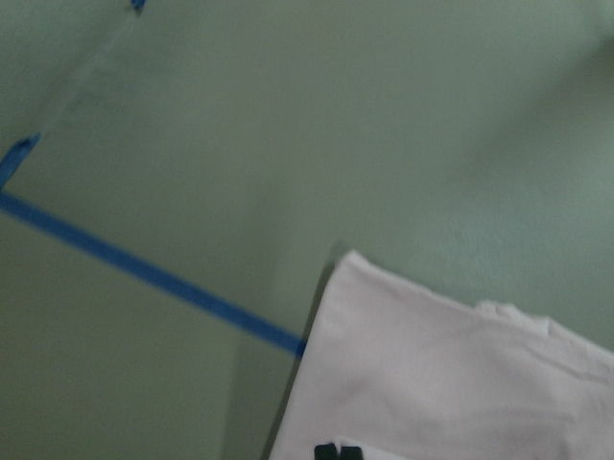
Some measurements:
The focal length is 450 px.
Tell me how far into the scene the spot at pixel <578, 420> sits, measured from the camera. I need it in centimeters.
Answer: 26.6 cm
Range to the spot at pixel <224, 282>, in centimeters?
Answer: 24.7 cm
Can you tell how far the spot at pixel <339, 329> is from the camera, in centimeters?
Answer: 25.2 cm
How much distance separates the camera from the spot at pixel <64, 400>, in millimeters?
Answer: 213 mm
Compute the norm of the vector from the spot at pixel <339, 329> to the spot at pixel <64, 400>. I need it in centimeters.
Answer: 14.2 cm
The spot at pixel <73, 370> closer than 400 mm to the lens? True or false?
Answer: true
